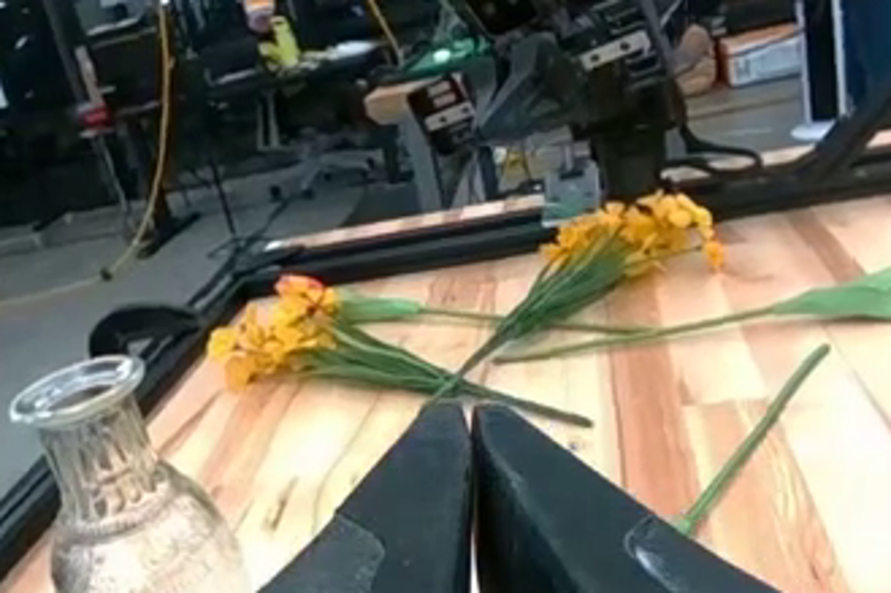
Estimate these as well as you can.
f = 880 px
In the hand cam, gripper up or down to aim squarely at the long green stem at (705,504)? down
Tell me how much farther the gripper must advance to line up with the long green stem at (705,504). 23.5 cm
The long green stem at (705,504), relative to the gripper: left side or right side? right
